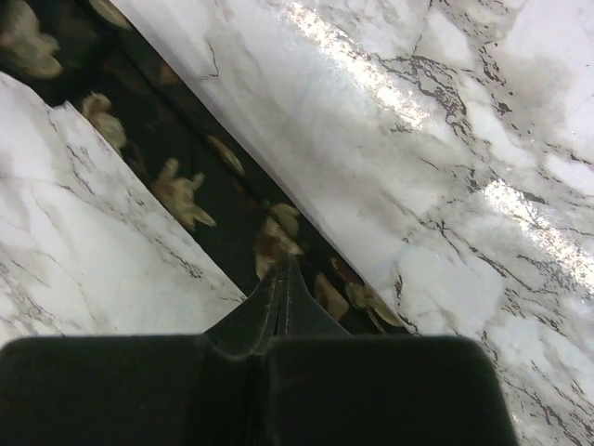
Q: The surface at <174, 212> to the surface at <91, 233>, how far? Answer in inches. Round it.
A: About 3in
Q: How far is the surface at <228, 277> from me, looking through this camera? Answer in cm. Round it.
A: About 17cm
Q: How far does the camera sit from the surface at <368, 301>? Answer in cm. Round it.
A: About 15cm
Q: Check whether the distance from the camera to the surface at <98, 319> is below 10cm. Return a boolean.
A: False
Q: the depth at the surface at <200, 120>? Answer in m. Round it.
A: About 0.15m
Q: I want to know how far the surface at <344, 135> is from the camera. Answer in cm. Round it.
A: About 15cm
